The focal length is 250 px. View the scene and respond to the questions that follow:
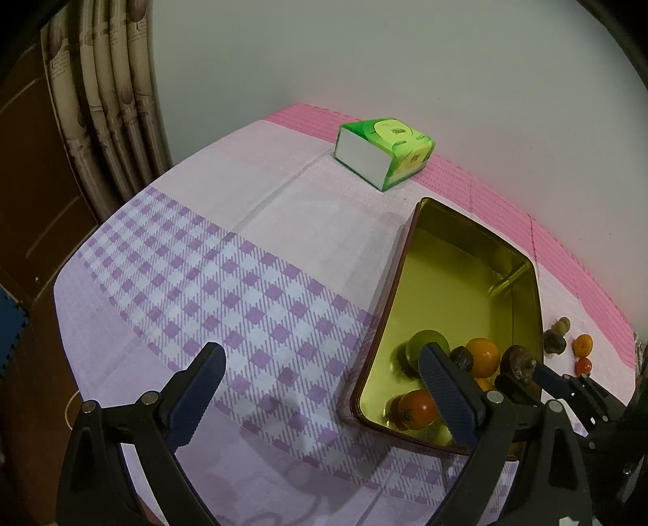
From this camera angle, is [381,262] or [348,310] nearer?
[348,310]

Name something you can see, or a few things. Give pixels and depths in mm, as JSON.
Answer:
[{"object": "checked tablecloth", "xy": [227, 291], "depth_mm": 208}, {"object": "red tomato", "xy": [417, 409], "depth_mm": 152}]

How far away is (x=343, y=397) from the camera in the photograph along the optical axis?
0.584ft

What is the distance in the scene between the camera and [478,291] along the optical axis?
0.254 meters

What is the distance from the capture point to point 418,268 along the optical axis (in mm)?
257

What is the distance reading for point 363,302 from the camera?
0.226 metres

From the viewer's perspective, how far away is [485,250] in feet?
0.871

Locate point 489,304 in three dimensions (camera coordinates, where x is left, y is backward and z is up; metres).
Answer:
(-0.198, -0.247, -0.035)

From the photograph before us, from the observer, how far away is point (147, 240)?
225mm

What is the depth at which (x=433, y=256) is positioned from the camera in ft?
0.887

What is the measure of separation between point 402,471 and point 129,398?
229 millimetres

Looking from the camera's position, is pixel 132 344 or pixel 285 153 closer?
pixel 132 344

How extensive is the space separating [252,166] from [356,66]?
317 millimetres

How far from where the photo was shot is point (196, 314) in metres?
0.193

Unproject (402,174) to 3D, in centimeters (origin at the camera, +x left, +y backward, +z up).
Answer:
(-11.4, -32.6, 14.4)

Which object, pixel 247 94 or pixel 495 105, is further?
pixel 247 94

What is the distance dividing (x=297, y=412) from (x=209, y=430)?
0.070 m

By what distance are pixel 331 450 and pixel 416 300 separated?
0.159 metres
